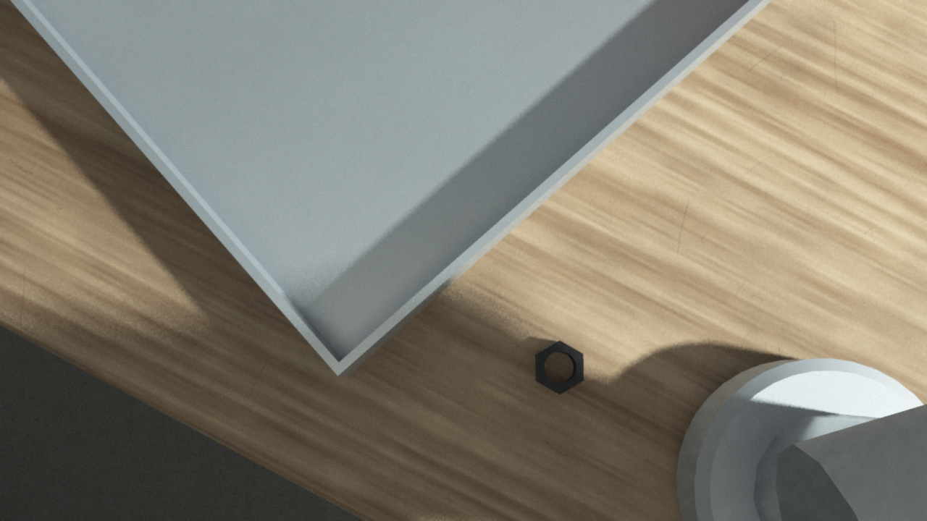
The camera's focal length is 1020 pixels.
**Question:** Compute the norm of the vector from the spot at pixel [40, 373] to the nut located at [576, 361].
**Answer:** The Euclidean distance from the spot at pixel [40, 373] to the nut located at [576, 361] measures 764 mm.

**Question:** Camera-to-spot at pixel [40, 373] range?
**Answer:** Measured from the camera, the spot at pixel [40, 373] is 972 mm away.

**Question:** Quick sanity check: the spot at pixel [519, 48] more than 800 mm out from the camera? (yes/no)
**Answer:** No

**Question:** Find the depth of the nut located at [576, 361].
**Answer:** As far as I can tell, the nut located at [576, 361] is 352 mm from the camera.

